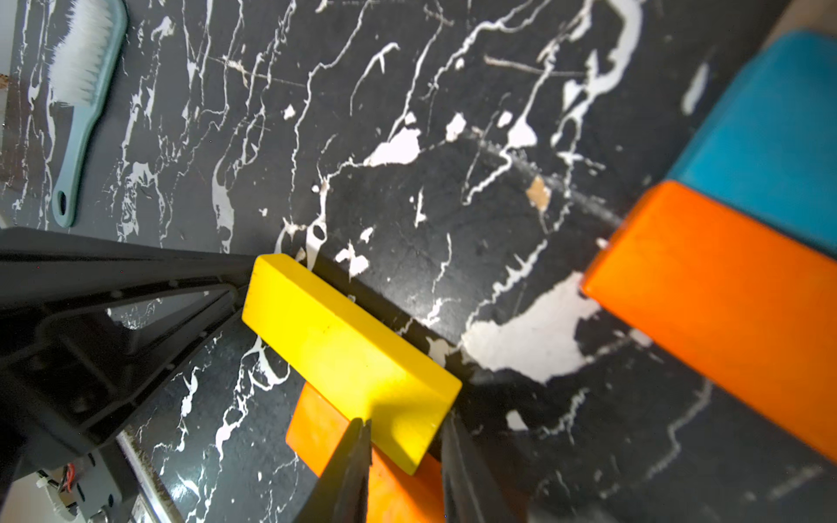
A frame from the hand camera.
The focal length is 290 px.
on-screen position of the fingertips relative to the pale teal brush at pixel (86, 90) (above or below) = below
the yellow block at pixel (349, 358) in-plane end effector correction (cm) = left: 2, up: 2
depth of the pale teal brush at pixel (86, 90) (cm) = 18
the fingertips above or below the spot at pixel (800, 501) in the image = above
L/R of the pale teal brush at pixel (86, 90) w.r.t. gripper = left
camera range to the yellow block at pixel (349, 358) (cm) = 9
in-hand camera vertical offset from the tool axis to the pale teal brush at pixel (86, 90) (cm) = up: 10
